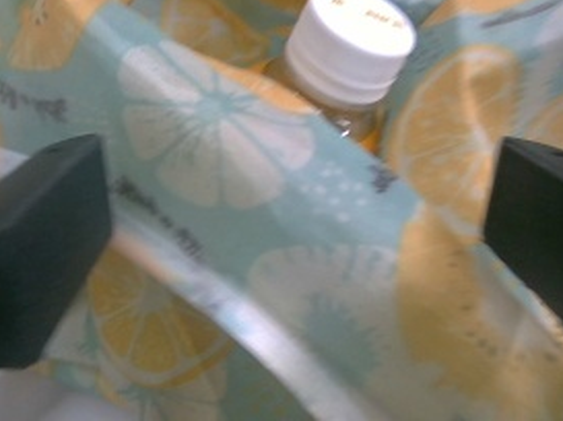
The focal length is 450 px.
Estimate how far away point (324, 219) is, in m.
0.086
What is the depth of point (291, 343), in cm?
8.9
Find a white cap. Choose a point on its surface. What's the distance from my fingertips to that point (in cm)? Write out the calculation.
Where the fingertips would meet: at (287, 154), depth ~ 10.8 cm
White cap: at (351, 42), depth ~ 10.8 cm
Ahead = object depth - fingertip depth = 10.8 - 10.8 = 0.0 cm
Right of the fingertips ~ 1.5 cm
Down from the fingertips ~ -2.7 cm
Distance = sqrt(ahead**2 + right**2 + down**2) = sqrt(0.0**2 + 1.5**2 + (-2.7)**2) = 3.1 cm
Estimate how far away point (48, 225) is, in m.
0.069
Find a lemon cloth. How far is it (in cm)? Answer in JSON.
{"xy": [302, 294], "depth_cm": 8.9}
